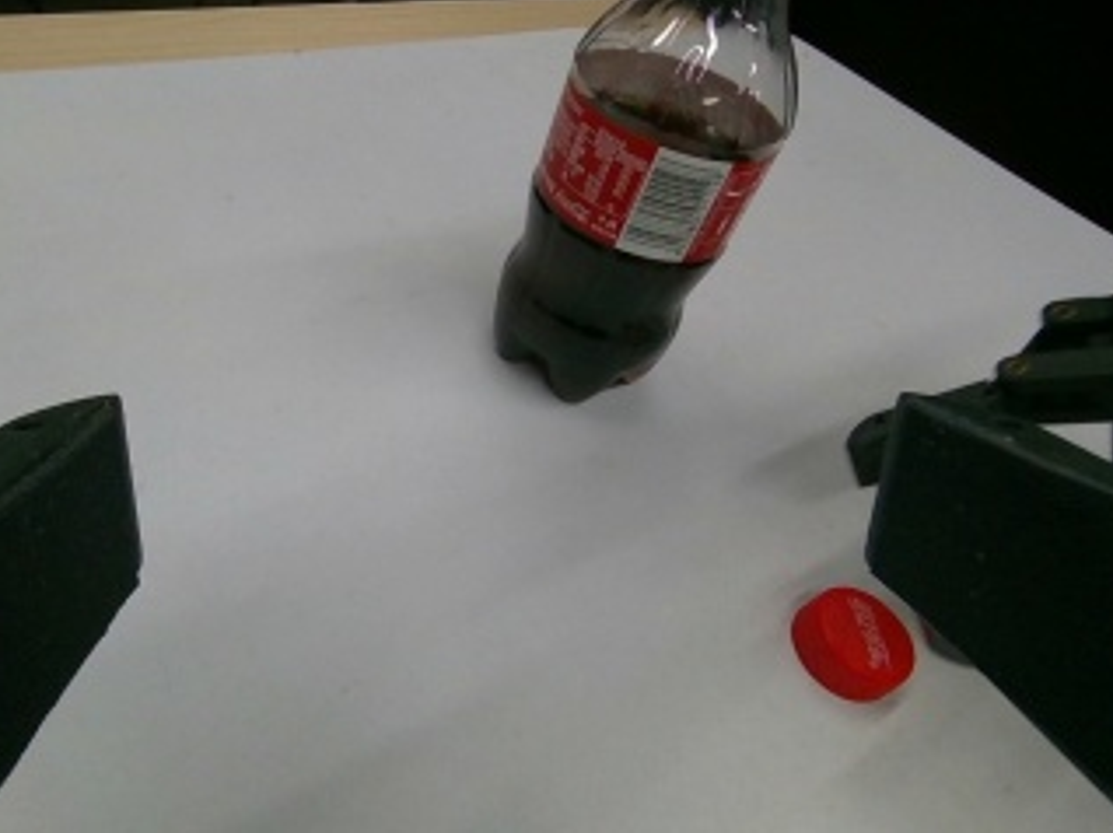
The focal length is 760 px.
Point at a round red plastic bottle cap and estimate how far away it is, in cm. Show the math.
Location: (852, 635)
Edge pixels: (817, 680), (886, 611)
Size in pixels = √((886 − 817)² + (680 − 611)²) = 98 px
Physical size ≈ 2.8 cm
Distance from the camera = focal length × physical size / size in pixels = 760 × 2.8 / 98 = 21.7 cm
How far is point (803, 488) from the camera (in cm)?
26.1
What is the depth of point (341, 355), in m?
0.257
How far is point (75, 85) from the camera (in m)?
0.330
